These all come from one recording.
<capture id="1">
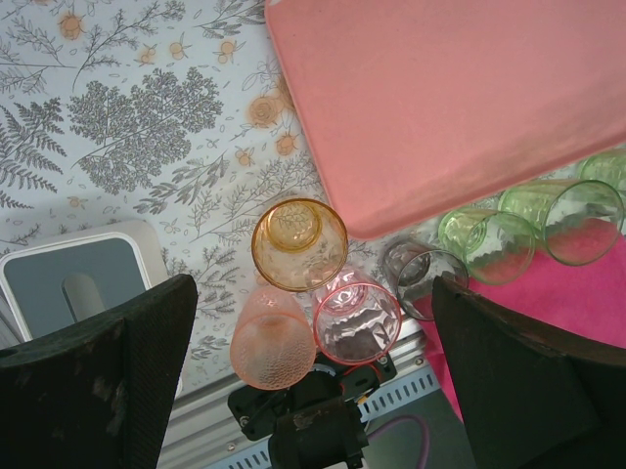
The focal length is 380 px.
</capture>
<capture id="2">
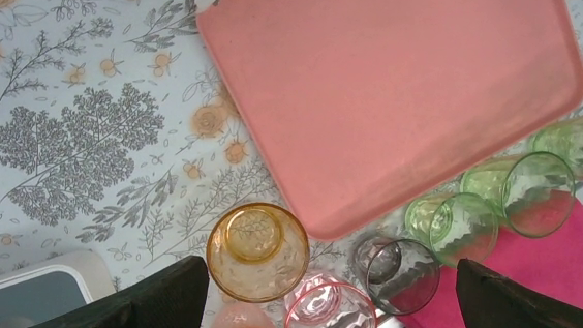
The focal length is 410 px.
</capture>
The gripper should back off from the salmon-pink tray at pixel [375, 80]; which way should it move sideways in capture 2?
Left.
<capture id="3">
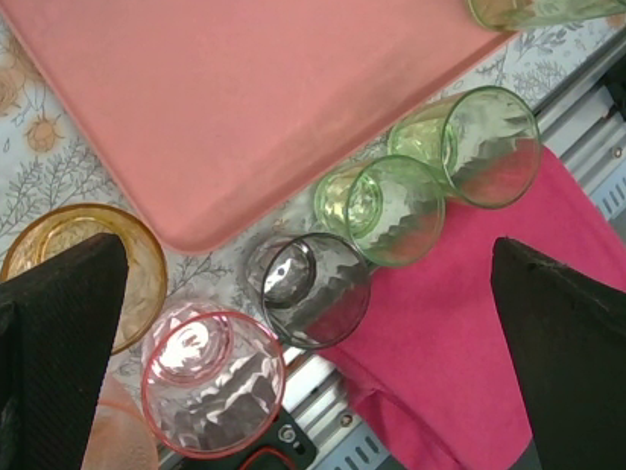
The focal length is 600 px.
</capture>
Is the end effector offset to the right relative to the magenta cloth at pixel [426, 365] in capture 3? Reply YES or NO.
NO.
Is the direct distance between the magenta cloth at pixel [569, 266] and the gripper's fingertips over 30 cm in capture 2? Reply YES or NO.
YES.
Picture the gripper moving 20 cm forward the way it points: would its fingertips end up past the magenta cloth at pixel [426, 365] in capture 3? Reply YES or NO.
YES.
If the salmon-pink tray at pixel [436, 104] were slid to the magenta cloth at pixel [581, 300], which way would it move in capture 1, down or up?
Down.
